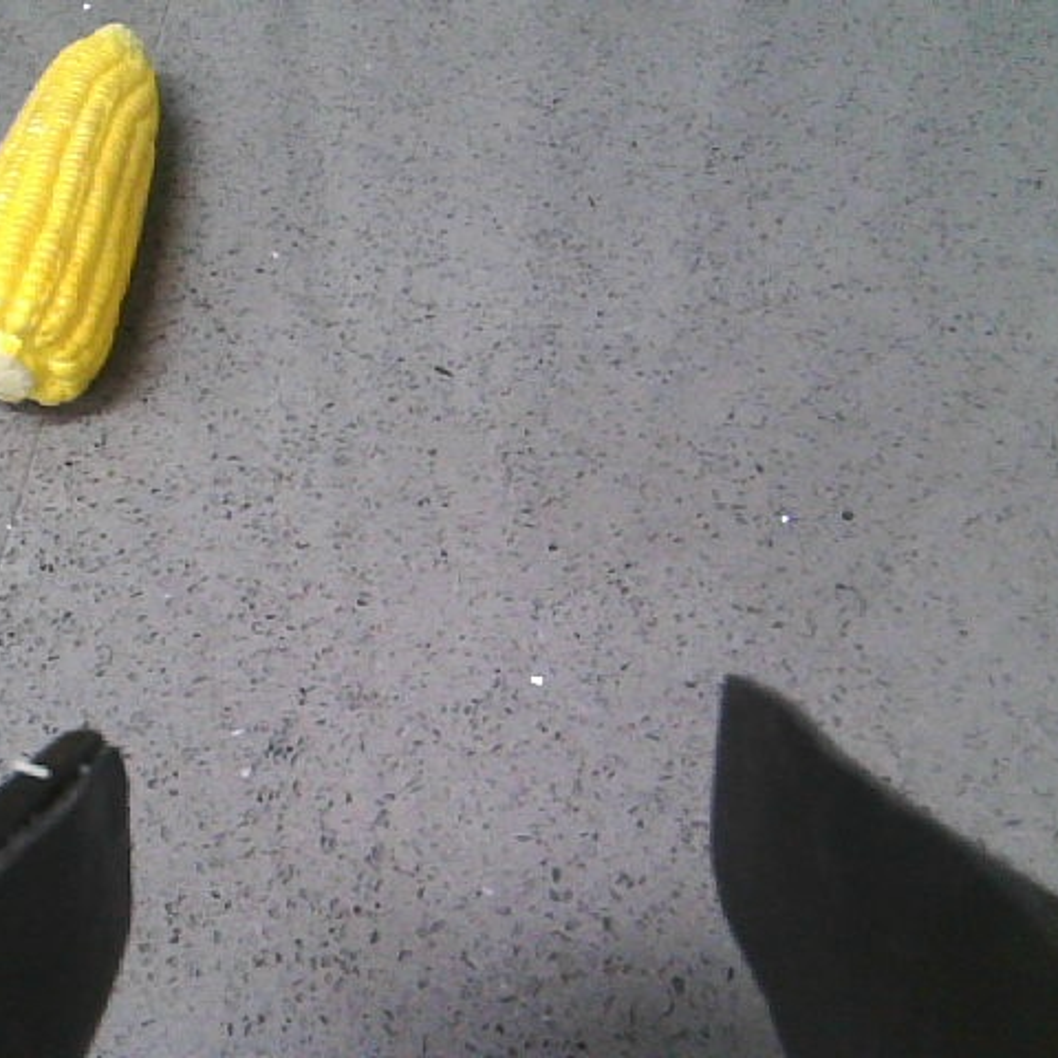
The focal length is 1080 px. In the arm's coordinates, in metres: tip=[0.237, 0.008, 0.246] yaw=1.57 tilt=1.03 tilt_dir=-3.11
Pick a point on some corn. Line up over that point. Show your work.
Corn: at (31, 281)
Spot straight below the gripper: below the picture
Error right in the picture ≈ -0.113 m
Error up in the picture ≈ 0.193 m
Picture right, in the arm's axes = (cos(yaw), sin(yaw)) = (cos(1.57), sin(1.57)) = (0.001, 1.000)
Picture up, in the arm's axes = (-sin(yaw), cos(yaw)) = (-1.000, 0.001)
Move = error right × picture right + error up × picture up = -0.113 × (0.001, 1.000) + 0.193 × (-1.000, 0.001) = (-0.193, -0.113) m
Goal = tip + move = (0.237, 0.008) + (-0.193, -0.113) = (0.044, -0.105) m
Distance to move = √((-0.193)² + (-0.113)²) = 0.224 m
Lined up before moving (within 0.02 m)? 0.224 ≥ 0.02, so no
